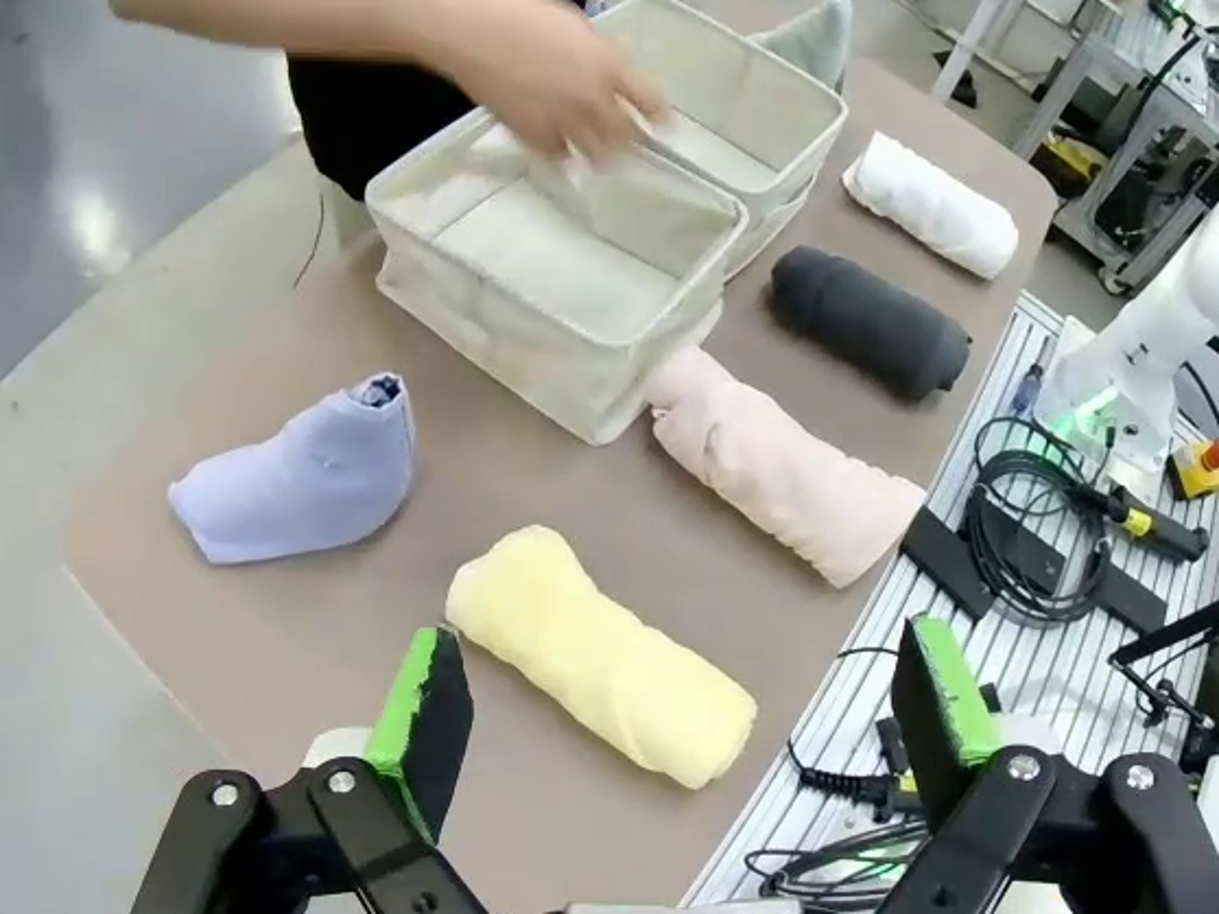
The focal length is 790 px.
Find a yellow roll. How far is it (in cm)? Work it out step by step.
Location: (599, 654)
Edge pixels: (479, 558), (729, 767)
Apparent size = sqrt((729 - 479)**2 + (767 - 558)**2) = 326 px
True size ~ 23.0 cm
Distance = focal length * true size / apparent size = 790 * 23.0 / 326 = 55.7 cm
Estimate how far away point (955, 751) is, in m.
0.104
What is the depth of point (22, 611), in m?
1.205
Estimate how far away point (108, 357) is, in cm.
151.1
